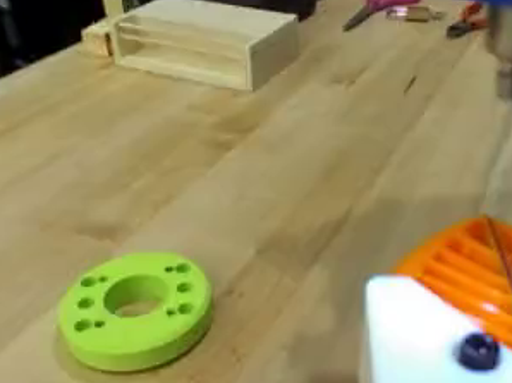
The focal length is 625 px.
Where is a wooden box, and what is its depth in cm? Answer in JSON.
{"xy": [195, 42], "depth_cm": 68.8}
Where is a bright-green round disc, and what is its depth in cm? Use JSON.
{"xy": [134, 313], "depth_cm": 38.8}
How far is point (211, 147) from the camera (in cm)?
57.0
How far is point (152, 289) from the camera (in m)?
0.397
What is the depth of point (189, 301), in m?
0.373
